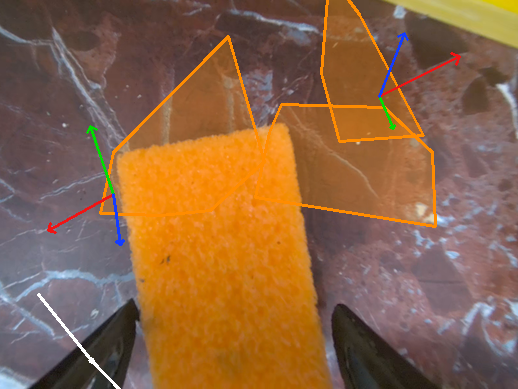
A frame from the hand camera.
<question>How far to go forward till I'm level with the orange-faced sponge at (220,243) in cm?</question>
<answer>Roughly 0.6 cm</answer>
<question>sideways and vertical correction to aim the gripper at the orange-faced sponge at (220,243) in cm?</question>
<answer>0.4 cm to the left and 3.4 cm up</answer>
